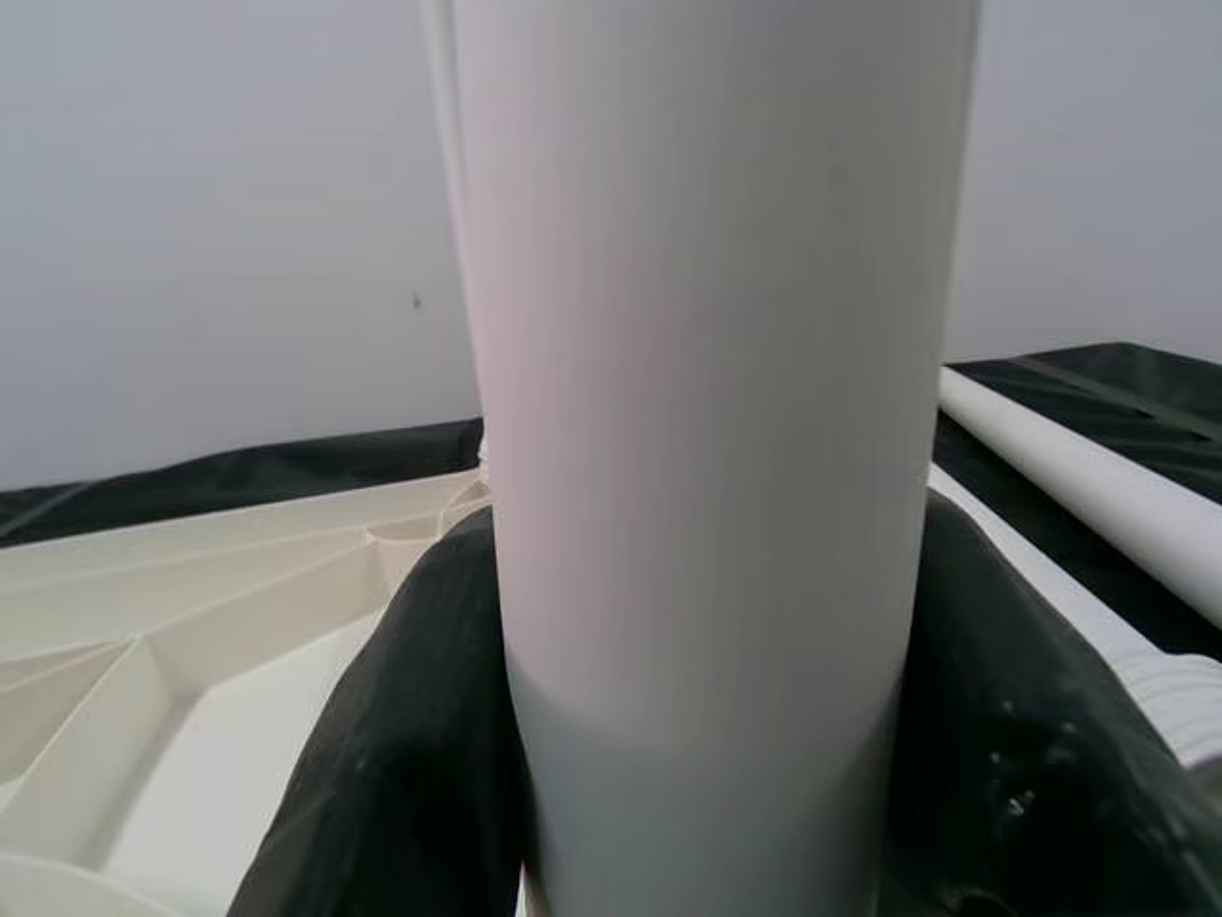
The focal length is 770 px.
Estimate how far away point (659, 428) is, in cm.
5.4
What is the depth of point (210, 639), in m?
0.31
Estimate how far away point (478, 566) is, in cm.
6.9
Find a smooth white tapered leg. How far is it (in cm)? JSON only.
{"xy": [711, 186], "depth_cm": 5.3}
